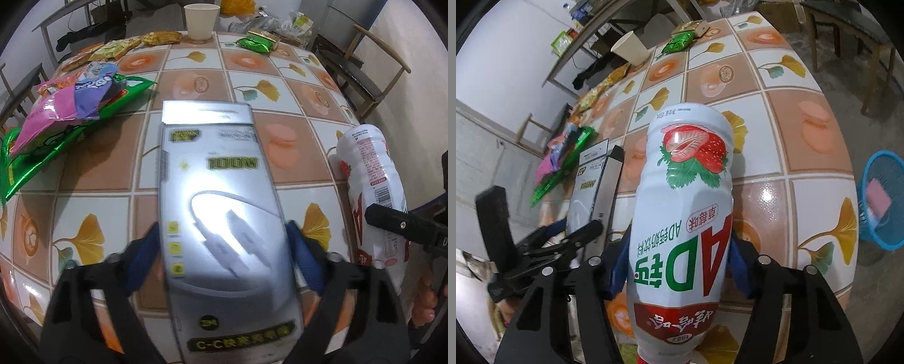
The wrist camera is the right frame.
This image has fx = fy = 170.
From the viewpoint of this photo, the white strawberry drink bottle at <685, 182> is 88 mm away.
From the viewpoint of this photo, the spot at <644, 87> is 281 mm away.
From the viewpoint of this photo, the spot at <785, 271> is 69 mm away.
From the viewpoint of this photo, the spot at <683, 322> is 69 mm away.
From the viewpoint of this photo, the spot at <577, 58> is 1155 mm away.
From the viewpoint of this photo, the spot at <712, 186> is 91 mm away.
